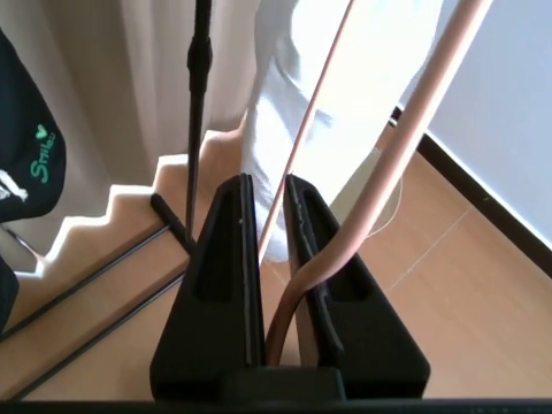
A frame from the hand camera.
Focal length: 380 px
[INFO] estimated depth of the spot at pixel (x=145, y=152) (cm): 108.7
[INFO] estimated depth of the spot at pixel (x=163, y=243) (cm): 119.9
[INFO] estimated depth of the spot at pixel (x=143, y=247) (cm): 117.6
